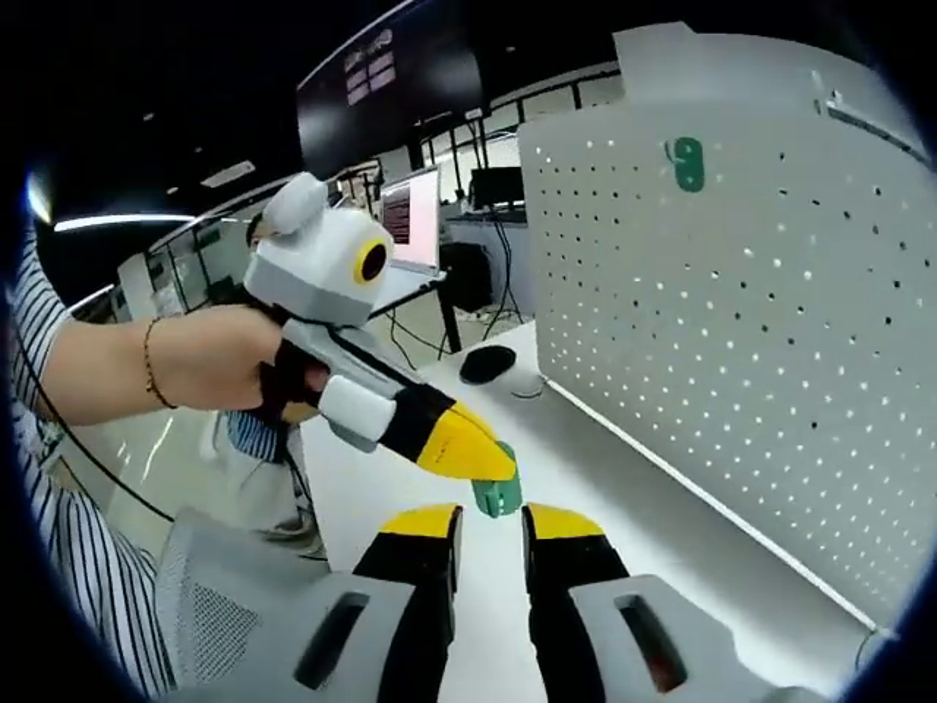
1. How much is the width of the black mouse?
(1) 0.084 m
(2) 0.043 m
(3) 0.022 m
(1) 0.084 m
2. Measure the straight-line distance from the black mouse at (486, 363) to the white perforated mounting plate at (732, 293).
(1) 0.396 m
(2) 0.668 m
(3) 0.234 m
(1) 0.396 m
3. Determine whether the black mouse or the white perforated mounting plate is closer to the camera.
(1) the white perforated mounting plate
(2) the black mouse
(1) the white perforated mounting plate
